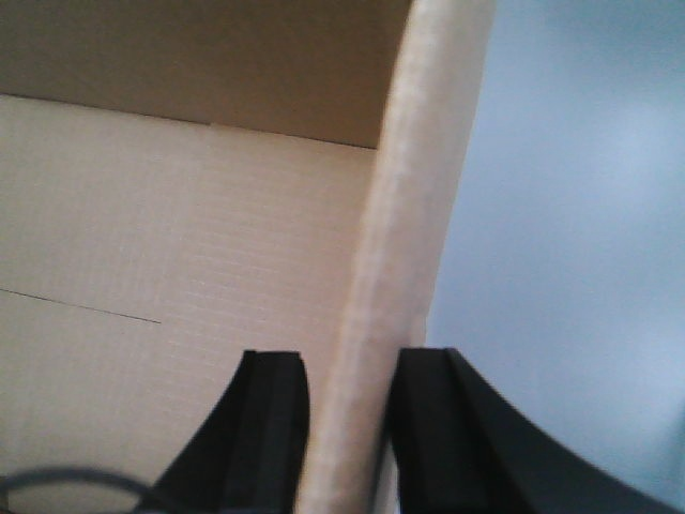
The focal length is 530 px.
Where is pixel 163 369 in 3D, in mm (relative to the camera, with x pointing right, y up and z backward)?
(-105, -77, -313)

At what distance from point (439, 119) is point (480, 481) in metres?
0.062

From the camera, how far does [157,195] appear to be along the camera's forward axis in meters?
0.329

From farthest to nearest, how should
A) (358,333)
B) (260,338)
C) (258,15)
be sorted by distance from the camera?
(260,338), (258,15), (358,333)

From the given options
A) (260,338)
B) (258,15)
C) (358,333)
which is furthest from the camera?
(260,338)

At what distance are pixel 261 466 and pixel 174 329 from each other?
258 millimetres

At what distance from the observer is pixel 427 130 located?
0.309 feet

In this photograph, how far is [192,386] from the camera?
12.08 inches

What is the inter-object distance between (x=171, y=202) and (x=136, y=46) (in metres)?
0.122

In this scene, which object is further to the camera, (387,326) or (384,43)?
(384,43)

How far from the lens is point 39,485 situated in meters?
0.306

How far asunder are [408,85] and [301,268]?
0.228 metres

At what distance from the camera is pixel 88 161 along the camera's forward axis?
13.43 inches

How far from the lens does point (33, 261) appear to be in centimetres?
34.4

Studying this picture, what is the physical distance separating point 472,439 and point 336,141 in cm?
22.3

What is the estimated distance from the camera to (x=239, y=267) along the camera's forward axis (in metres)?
0.316

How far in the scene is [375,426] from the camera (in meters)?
0.093

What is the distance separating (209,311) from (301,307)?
0.055 m

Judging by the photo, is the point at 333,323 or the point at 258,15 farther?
the point at 333,323

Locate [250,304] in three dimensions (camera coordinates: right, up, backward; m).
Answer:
(-0.052, -0.037, -0.306)

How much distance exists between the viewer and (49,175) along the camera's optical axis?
35.1 cm

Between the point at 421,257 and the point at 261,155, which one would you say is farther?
the point at 261,155

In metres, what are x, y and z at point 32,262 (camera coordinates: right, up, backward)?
(-0.199, -0.015, -0.344)
